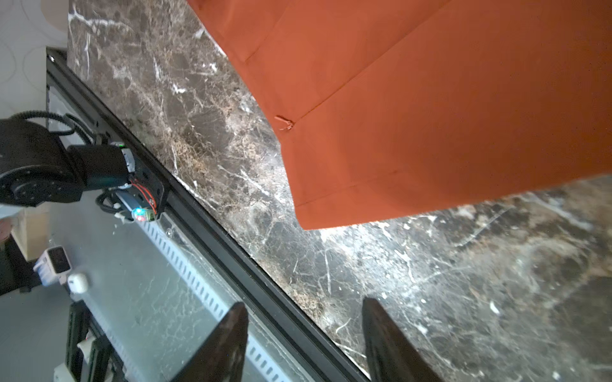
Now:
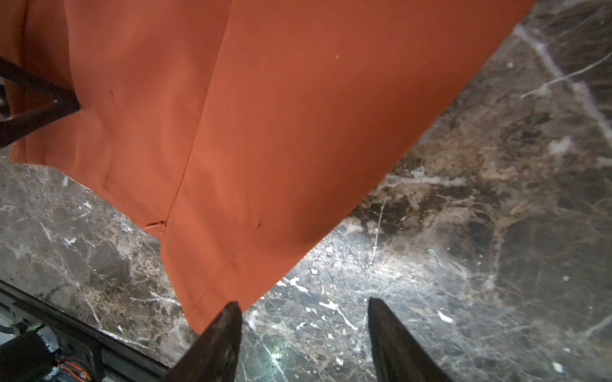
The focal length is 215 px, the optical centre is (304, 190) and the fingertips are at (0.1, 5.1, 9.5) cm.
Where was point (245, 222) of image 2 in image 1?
[382, 164]
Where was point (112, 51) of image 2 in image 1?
out of view
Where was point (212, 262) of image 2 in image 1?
[336, 178]
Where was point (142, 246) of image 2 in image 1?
[253, 130]
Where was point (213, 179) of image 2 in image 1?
[368, 111]
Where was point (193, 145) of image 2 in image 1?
[361, 71]
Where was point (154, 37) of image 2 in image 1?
out of view
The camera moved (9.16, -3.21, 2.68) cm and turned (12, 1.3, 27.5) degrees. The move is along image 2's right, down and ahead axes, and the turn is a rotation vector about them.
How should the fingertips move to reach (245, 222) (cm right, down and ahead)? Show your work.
In image 1: (382, 164)
Lens distortion: small
Corrected for the turn = (382, 164) rotated by (-12, -1.3, -27.5) degrees = (365, 176)
Shift in x = 365 - 245 = 120 px
Pixels from centre = 365 - 304 = 61 px
Depth = (focal length * move right - pixels from centre * move ahead) / shift = (215 * 9.16 - 61 * 2.68) / 120 = (1969.4 - 163.48) / 120 = 1805.92 / 120 = 15.0 cm
Right of the camera = (x - centre x) * depth / focal length = (245 - 304) * 15.0 / 215 = -4.1 cm
Down from the camera = (y - centre y) * depth / focal length = (222 - 190) * 15.0 / 215 = 2.2 cm
From the fingertips = (right, down, depth) - fingertips = (-4.1, 2.2, 15.0) - (0.1, 5.1, 9.5) = (-4.2, -2.9, 5.5) cm
Between the fingers? no
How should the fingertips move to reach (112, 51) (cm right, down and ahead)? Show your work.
In image 1: out of view, so can't triangulate
Depth by eye ~ 16.7 cm
Right of the camera ~ -15.0 cm
Down from the camera ~ -10.1 cm
From the fingertips = (right, down, depth) - fingertips = (-15.0, -10.1, 16.7) - (0.1, 5.1, 9.5) = (-15.1, -15.2, 7.2) cm
Between the fingers? no
